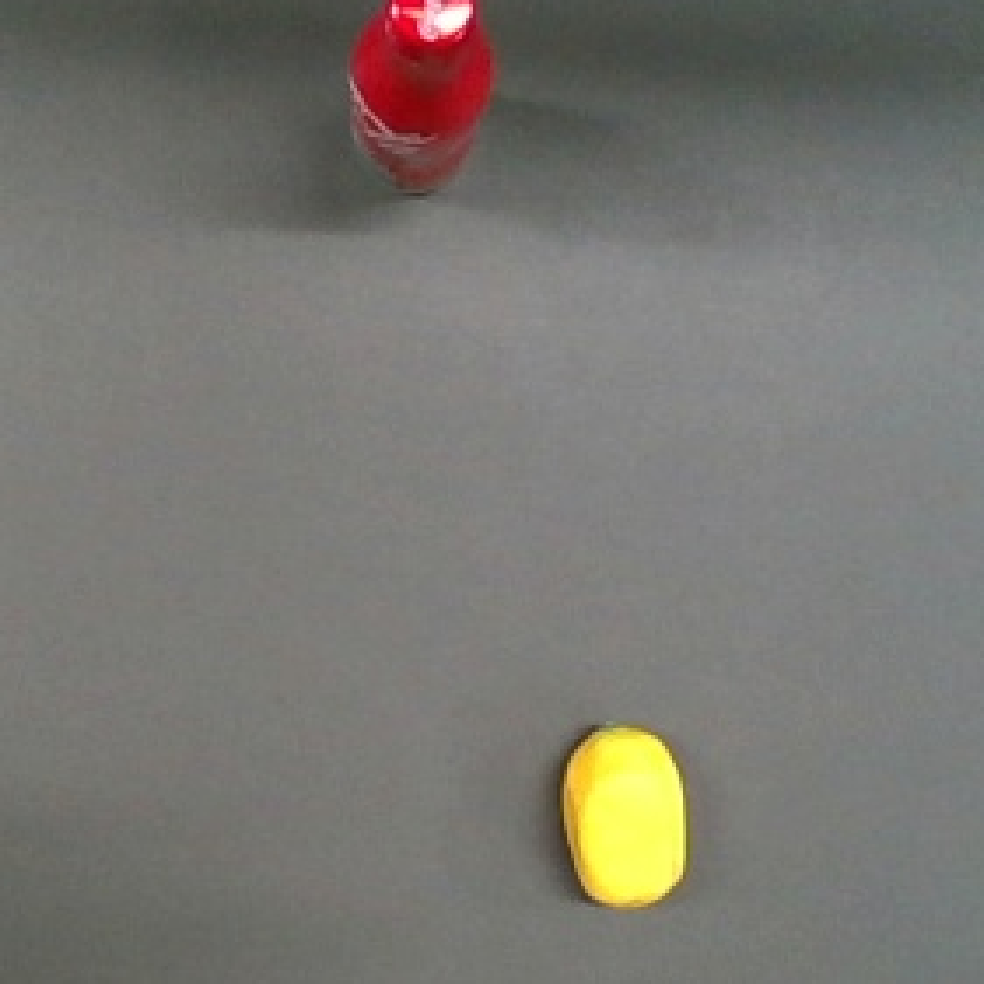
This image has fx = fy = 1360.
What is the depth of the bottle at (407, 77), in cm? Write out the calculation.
True size ≈ 4.9 cm
Edges: (351, 77), (492, 77)
Apparent size = 492 - 351 = 141 px
Distance from the camera = focal length * true size / apparent size = 1360 * 4.9 / 141 = 47.3 cm
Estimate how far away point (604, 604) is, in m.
0.611
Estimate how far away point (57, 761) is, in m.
0.627
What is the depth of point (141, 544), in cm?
61.7
